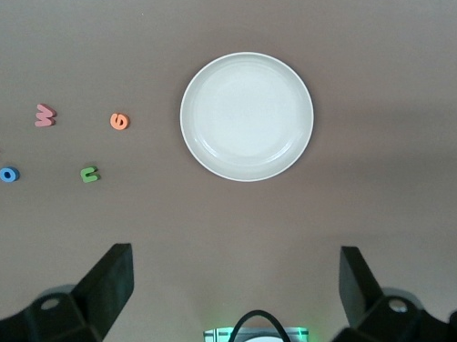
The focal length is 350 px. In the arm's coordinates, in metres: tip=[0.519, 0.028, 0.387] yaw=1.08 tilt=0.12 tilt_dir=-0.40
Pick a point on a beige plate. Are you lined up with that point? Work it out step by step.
Beige plate: at (247, 115)
Spot straight below the gripper: (249, 105)
Offset right in the image ≈ -0.004 m
Offset up in the image ≈ -0.017 m
Image right, in the arm's axes = (cos(yaw), sin(yaw)) = (cos(1.08), sin(1.08)) = (0.471, 0.882)
Image up, in the arm's axes = (-sin(yaw), cos(yaw)) = (-0.882, 0.471)
Move = offset right * image right + offset up * image up = -0.004 * (0.471, 0.882) + (-0.017) * (-0.882, 0.471) = (0.013, -0.012) m
Goal = tip + move = (0.519, 0.028) + (0.013, -0.012) = (0.532, 0.016) m
Distance to move = sqrt(0.013^2 + (-0.012)^2) = 0.018 m
Lined up (within 0.02 m)? 0.018 < 0.02, so yes
